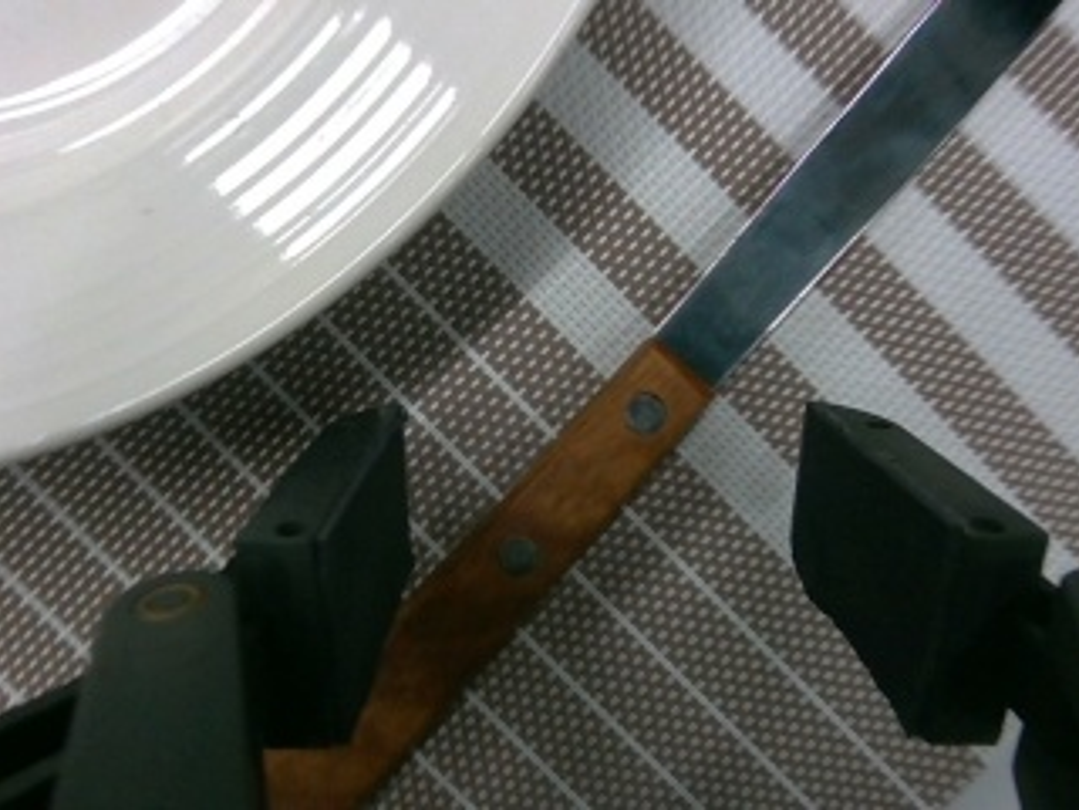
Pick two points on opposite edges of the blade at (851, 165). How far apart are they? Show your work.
Real size ≈ 1.4 cm
Edges: (822, 140), (888, 197)
Size in the image = √((888 - 822)² + (197 - 140)²) = 87 px
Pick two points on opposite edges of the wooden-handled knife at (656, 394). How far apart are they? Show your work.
Real size ≈ 1.2 cm
Edges: (625, 367), (688, 423)
Size in the image = √((688 - 625)² + (423 - 367)²) = 84 px
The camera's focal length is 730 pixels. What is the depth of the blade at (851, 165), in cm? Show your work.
Distance = focal length · real size / size in the image = 730 · 1.4 / 87 = 11.7 cm
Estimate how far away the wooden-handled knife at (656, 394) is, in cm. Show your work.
Distance = focal length · real size / size in the image = 730 · 1.2 / 84 = 10.4 cm
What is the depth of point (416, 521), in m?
0.115
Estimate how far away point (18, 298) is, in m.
0.085
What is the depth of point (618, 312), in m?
0.115
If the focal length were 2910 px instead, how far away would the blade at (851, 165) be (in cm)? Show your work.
Distance = focal length · real size / size in the image = 2910 · 1.4 / 87 = 46.8 cm
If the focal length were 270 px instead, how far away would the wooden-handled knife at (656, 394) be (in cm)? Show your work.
Distance = focal length · real size / size in the image = 270 · 1.2 / 84 = 3.9 cm
